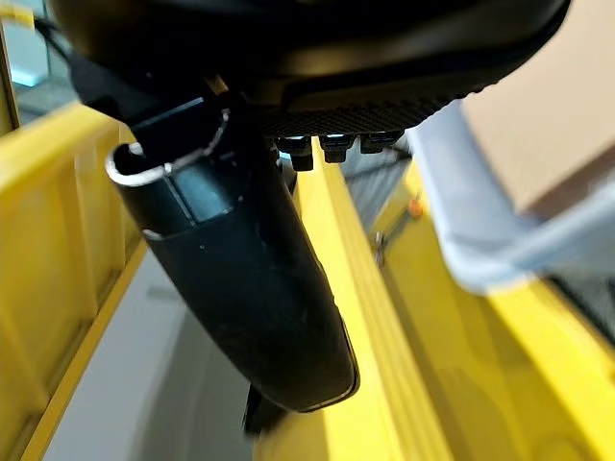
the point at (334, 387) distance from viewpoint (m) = 0.089
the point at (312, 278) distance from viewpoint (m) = 0.070
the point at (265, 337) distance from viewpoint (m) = 0.071
